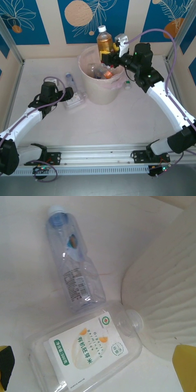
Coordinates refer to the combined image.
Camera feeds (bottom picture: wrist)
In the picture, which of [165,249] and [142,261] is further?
[142,261]

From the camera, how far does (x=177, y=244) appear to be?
184 millimetres

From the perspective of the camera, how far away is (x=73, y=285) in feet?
0.712

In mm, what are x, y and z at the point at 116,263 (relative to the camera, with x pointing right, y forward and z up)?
(38, 326, 62)

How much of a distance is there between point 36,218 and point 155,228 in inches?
11.69

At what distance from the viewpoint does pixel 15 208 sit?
0.277 metres

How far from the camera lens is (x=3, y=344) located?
19.8 cm

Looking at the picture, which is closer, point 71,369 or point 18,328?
point 71,369

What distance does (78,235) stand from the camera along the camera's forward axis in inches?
10.86

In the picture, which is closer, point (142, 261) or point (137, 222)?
point (142, 261)

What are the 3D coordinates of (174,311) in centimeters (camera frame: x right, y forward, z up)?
(9.0, 19.3, -2.1)

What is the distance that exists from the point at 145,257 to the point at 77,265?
10.8cm

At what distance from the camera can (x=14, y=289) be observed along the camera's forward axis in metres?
0.228

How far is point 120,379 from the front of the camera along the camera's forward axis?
9.59 inches

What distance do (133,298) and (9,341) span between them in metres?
0.191

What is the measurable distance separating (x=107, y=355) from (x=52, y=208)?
0.808 feet

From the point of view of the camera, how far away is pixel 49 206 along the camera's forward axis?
310 mm
